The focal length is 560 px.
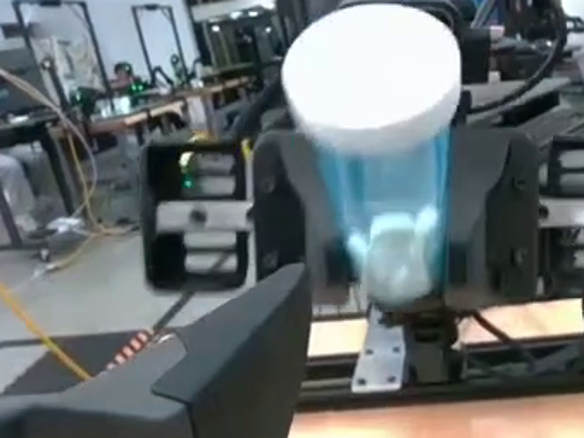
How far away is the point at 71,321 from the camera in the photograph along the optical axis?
123.65 inches

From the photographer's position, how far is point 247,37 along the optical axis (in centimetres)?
539.1

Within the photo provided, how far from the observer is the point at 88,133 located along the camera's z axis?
14.556ft

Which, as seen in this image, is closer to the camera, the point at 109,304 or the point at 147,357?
the point at 147,357

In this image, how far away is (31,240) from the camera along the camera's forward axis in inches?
168.57

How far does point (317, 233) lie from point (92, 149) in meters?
4.64

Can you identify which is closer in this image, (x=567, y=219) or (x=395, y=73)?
(x=395, y=73)

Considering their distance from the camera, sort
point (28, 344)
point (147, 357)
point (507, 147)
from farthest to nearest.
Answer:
point (28, 344), point (507, 147), point (147, 357)

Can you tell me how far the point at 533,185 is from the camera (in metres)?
0.17

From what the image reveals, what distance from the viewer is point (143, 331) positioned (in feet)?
9.26

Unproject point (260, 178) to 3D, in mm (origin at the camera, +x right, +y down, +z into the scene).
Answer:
(-9, -13, 185)

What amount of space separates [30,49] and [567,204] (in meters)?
4.76

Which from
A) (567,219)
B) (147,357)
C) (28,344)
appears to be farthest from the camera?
(28,344)

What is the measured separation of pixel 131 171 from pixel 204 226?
15.657ft

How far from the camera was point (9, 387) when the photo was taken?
102.59 inches

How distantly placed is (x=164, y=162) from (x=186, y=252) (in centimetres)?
3.4

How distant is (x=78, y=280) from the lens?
3.69 m

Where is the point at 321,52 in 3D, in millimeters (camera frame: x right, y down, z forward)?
(5, -27, 92)

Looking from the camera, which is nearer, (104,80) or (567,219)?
(567,219)

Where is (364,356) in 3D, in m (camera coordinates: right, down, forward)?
(0.079, 0.146, 0.598)

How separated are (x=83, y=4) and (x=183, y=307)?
3.58 metres

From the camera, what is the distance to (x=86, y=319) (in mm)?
3118

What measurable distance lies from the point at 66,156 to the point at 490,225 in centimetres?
459.5
